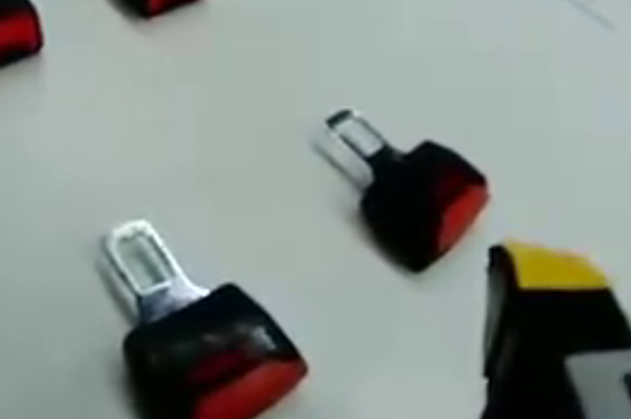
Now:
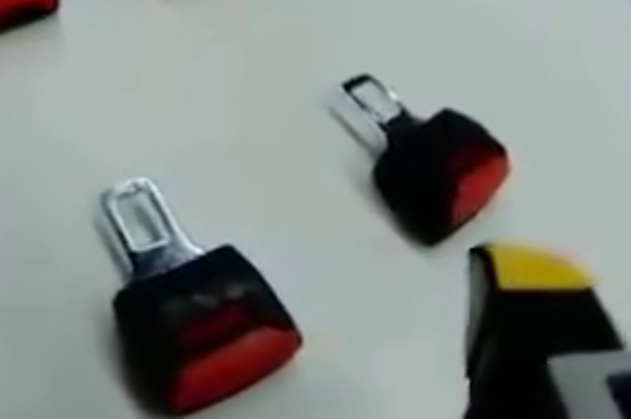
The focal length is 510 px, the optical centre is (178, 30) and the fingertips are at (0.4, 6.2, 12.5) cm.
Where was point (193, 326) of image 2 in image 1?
[205, 364]
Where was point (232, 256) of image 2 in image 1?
[235, 294]
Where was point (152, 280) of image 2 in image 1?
[159, 322]
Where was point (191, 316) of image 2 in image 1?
[202, 355]
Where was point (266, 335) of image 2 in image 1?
[274, 368]
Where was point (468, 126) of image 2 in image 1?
[449, 157]
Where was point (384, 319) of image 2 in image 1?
[379, 344]
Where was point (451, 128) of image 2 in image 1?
[433, 159]
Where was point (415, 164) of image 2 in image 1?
[400, 196]
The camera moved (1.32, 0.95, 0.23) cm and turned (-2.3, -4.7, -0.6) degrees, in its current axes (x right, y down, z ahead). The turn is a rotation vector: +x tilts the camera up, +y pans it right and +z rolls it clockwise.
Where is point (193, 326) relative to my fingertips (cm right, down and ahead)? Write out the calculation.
In image 1: (205, 364)
Lens distortion: significant, but it mostly cancels in the depth
Without the rotation = (205, 364) rotated by (2.3, 4.7, 0.6) degrees = (243, 338)
Parallax in x = 243 − 193 = 50 px
Pixels from centre = 243 − 178 = 65 px
Depth = (focal length × move right − pixels from centre × move ahead) / parallax = (510 × 1.32 − 65 × 0.23) / 50 = (673.2 − 14.95) / 50 = 658.25 / 50 = 13.2 cm
Right of the camera ≈ 0.5 cm
Down from the camera ≈ 8.7 cm
Offset = (right, down, depth) − fingertips = (0.5, 8.7, 13.2) − (0.4, 6.2, 12.5) = (0.1, 2.5, 0.7) cm
Between the fingers? no
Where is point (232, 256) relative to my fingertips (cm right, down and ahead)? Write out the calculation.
In image 1: (235, 294)
Lens distortion: significant, but it mostly cancels in the depth
Without the rotation = (235, 294) rotated by (2.3, 4.7, 0.6) degrees = (274, 272)
Parallax in x = 274 − 232 = 42 px
Pixels from centre = 274 − 178 = 96 px
Depth = (focal length × move right − pixels from centre × move ahead) / parallax = (510 × 1.32 − 96 × 0.23) / 42 = (673.2 − 22.08) / 42 = 651.12 / 42 = 15.5 cm
Right of the camera ≈ 1.8 cm
Down from the camera ≈ 7.4 cm
Offset = (right, down, depth) − fingertips = (1.8, 7.4, 15.5) − (0.4, 6.2, 12.5) = (1.4, 1.2, 3.0) cm
Between the fingers? no
